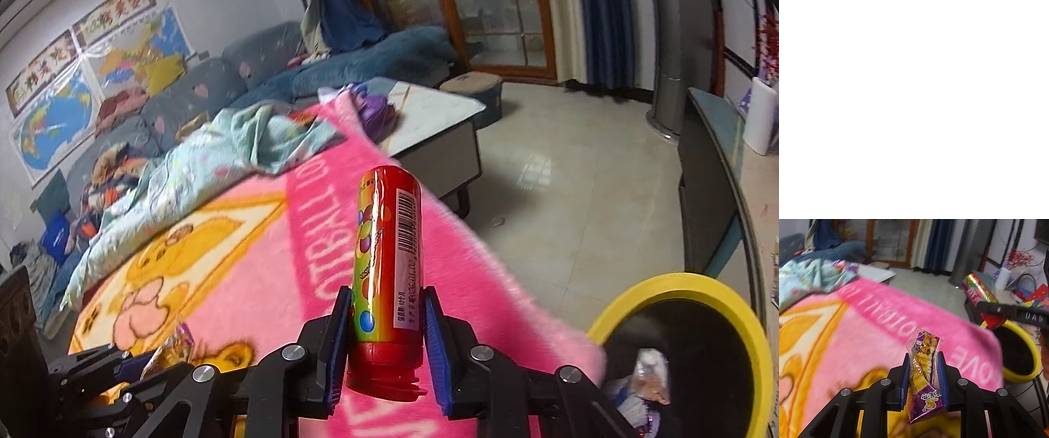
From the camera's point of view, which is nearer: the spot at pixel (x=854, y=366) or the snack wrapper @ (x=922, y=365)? snack wrapper @ (x=922, y=365)
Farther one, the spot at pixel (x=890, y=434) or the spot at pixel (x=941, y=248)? spot at pixel (x=941, y=248)
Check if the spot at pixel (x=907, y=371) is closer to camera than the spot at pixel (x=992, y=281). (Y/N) Y
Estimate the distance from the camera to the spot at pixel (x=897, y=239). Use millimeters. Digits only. 1962
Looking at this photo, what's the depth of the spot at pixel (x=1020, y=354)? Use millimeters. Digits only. 400
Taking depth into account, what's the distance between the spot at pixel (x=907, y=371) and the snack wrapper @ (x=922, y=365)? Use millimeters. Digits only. 17
